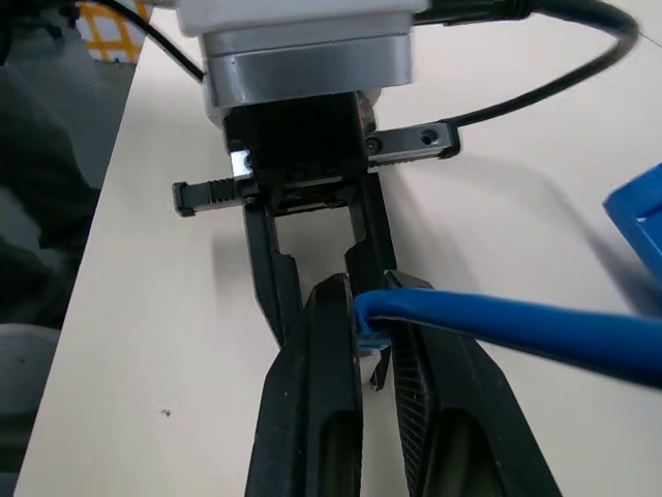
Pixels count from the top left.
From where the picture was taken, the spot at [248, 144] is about thirteen centimetres away.
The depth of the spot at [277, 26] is eight centimetres.
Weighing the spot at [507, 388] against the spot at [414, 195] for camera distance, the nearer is the spot at [507, 388].
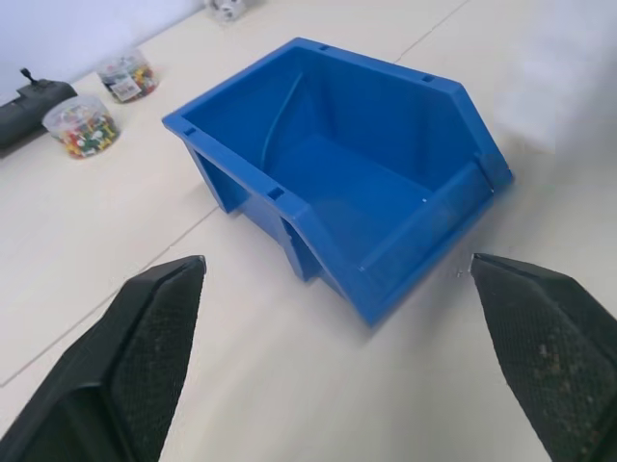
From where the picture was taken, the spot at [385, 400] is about eighteen centimetres away.
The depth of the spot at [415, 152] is twenty-five centimetres.
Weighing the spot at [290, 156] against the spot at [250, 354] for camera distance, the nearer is the spot at [250, 354].
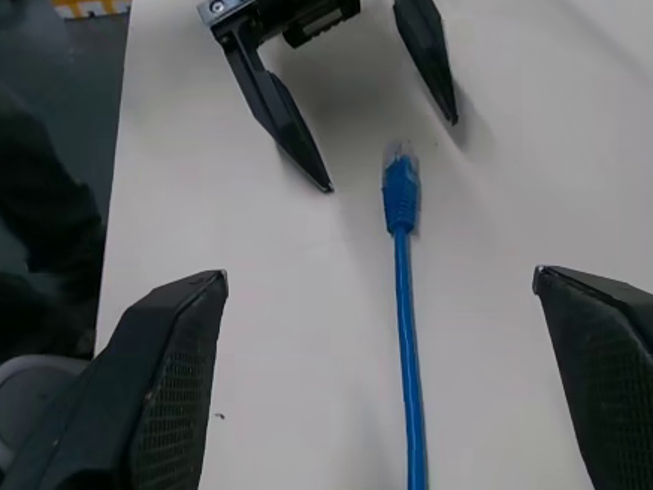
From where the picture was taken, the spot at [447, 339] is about nineteen centimetres away.
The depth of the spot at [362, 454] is eighteen centimetres.
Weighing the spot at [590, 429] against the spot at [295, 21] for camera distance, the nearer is the spot at [590, 429].
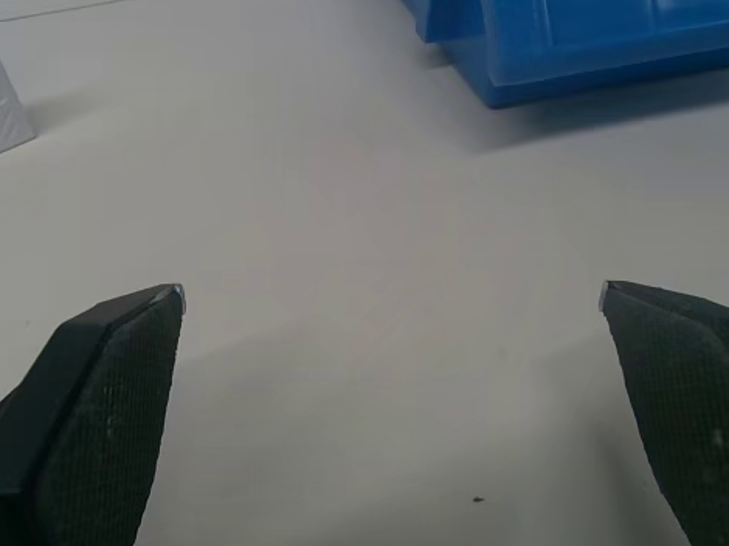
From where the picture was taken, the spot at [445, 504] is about eleven centimetres away.
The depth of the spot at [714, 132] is eighteen centimetres.
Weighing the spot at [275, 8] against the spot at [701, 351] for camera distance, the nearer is the spot at [701, 351].
